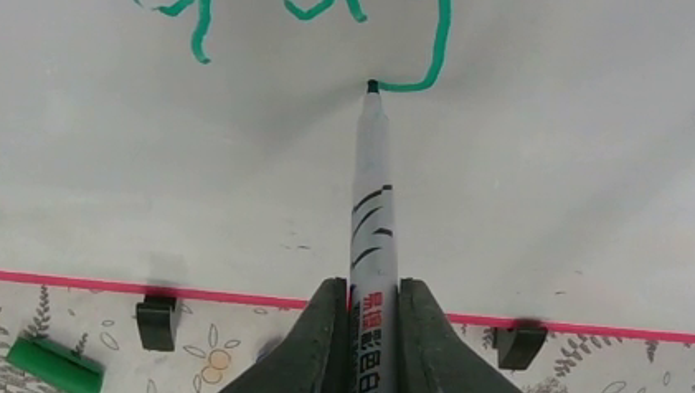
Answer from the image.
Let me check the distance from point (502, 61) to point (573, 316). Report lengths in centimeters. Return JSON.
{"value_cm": 14.6}
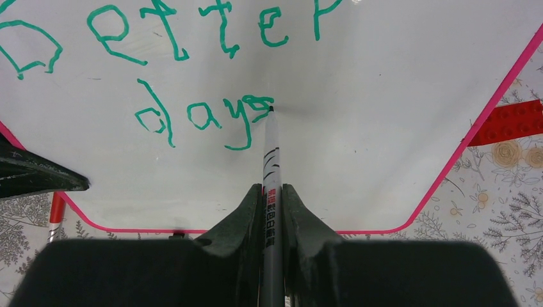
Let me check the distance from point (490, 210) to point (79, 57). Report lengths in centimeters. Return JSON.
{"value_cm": 44.9}
